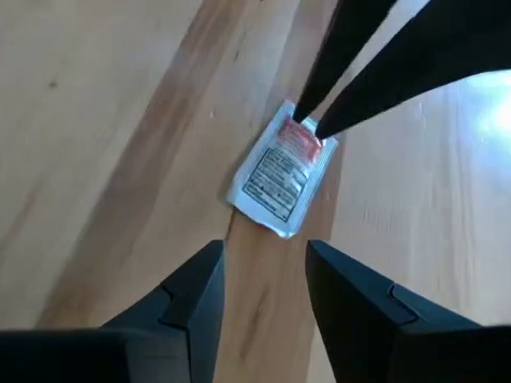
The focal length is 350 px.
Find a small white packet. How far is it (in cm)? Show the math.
Location: (277, 180)
Edges: (252, 148), (316, 190)
Size in the image = √((316 − 252)² + (190 − 148)²) = 77 px
True size ≈ 3.3 cm
Distance from the camera = focal length × true size / size in the image = 350 × 3.3 / 77 = 15.0 cm
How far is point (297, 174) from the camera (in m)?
0.151
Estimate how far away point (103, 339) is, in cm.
3.5
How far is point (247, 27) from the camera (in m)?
0.170
